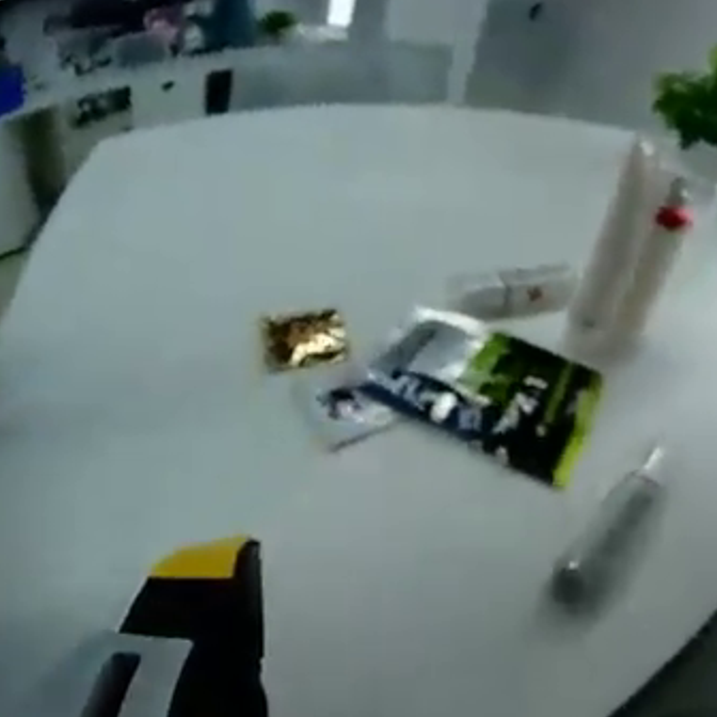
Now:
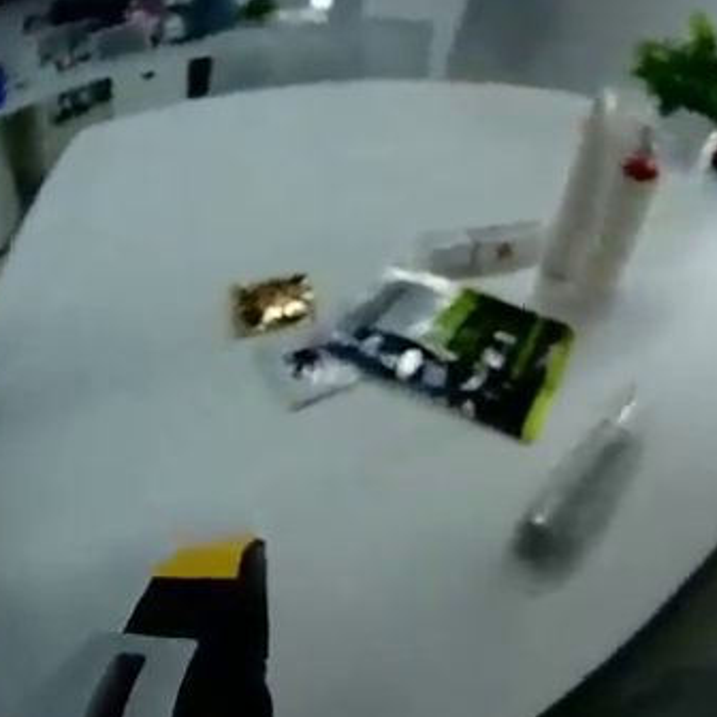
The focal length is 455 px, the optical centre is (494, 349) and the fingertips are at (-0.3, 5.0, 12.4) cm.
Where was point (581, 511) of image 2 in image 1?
[610, 560]
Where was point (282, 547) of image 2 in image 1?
[315, 586]
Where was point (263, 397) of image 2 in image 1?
[297, 436]
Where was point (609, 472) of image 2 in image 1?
[637, 522]
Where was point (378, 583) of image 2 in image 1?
[412, 625]
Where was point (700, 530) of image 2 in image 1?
out of view
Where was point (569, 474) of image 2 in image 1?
[599, 523]
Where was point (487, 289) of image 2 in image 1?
[517, 332]
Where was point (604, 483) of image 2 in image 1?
[633, 532]
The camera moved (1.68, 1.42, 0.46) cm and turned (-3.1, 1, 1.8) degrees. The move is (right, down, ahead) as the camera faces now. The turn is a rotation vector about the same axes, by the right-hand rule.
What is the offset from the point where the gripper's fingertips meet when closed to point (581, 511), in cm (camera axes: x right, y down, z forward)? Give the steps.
Match in image 1: (610, 560)
Lens distortion: too large to triangulate
Depth by eye ≈ 20.3 cm
Right of the camera ≈ 4.1 cm
Down from the camera ≈ 7.6 cm
Offset = (right, down, depth) - fingertips = (4.1, 7.6, 20.3) - (-0.3, 5.0, 12.4) = (4.4, 2.6, 7.9) cm
If I closed now, would that point be between the fingertips? no
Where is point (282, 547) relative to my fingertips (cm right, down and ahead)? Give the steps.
Match in image 1: (315, 586)
Lens distortion: too large to triangulate
Depth by eye ≈ 18.5 cm
Right of the camera ≈ -10.1 cm
Down from the camera ≈ 9.4 cm
Offset = (right, down, depth) - fingertips = (-10.1, 9.4, 18.5) - (-0.3, 5.0, 12.4) = (-9.8, 4.4, 6.1) cm
If I closed now, would that point be between the fingertips? no
